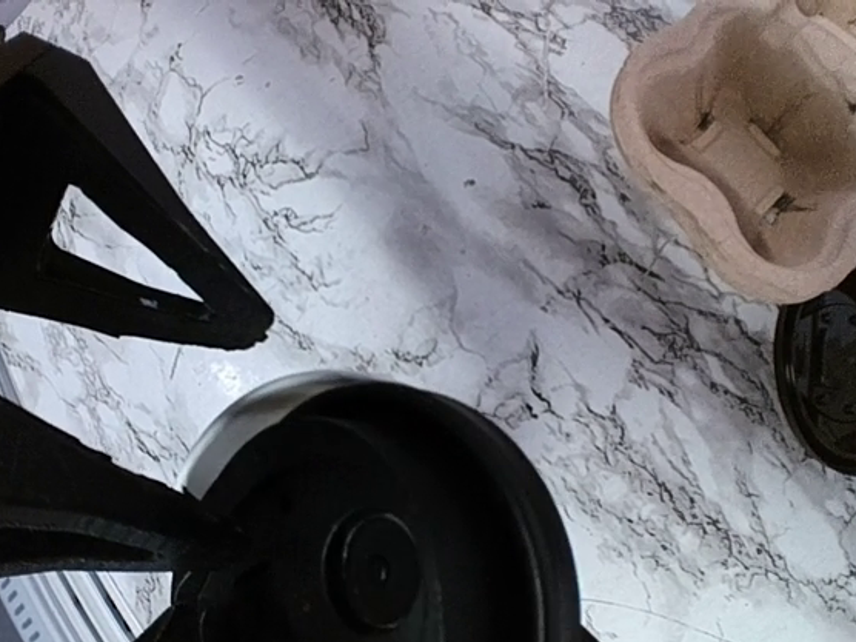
<question>After applying np.flipud to the image, which would appear higher, the brown pulp cup carrier @ x=735, y=119 or the black lid @ x=818, y=331? Answer in JSON.</question>
<answer>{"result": "the black lid"}</answer>
<question>Suppose the picture were reflected as in a mirror. Where would the gripper sit relative to the black lid @ x=818, y=331, right or left? Answer in JSON.</question>
<answer>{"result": "right"}</answer>
